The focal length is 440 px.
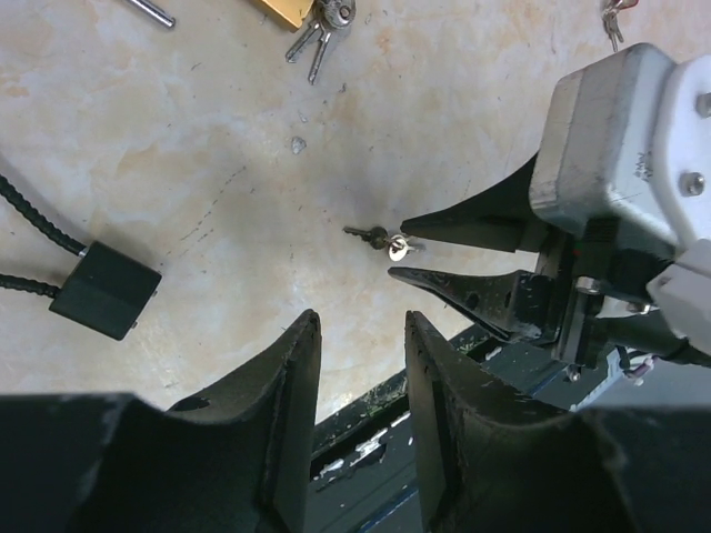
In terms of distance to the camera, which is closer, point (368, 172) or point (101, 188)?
point (101, 188)

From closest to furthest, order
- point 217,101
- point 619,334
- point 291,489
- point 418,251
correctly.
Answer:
point 291,489
point 619,334
point 217,101
point 418,251

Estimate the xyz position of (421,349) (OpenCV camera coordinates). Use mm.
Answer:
(15, 20, 108)

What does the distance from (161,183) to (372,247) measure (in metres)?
0.125

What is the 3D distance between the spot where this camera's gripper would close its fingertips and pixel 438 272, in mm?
83

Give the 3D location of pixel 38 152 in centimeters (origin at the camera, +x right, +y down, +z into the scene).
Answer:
(-13.2, -4.7, 17.5)

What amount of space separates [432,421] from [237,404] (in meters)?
0.038

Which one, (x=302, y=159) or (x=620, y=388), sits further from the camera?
(x=620, y=388)

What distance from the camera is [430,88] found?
0.277 meters

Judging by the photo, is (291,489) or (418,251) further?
(418,251)

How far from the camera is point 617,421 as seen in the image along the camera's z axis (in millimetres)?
33

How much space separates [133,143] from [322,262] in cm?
11.4

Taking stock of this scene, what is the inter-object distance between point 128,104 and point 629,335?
0.233m

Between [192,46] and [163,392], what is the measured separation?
168 mm

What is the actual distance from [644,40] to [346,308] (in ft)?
1.269

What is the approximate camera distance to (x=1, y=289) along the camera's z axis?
17.6 cm

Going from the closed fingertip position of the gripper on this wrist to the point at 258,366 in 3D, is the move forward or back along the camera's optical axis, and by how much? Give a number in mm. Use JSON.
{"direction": "back", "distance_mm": 53}

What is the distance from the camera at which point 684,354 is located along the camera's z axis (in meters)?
0.170

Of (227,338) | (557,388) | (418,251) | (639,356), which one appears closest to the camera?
(227,338)

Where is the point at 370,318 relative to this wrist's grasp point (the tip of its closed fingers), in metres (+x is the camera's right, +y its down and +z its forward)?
(0.005, 0.014, 0.132)

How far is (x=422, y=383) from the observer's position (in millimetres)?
98

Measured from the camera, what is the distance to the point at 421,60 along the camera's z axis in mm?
270

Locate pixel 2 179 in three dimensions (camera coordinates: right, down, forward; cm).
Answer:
(-13.7, -3.4, 16.4)

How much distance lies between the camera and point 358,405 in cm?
28.8

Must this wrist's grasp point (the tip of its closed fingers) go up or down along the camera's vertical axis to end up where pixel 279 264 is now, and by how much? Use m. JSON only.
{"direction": "up", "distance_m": 0.020}

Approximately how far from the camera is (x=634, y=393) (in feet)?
1.648

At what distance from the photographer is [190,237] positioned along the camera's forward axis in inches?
8.38
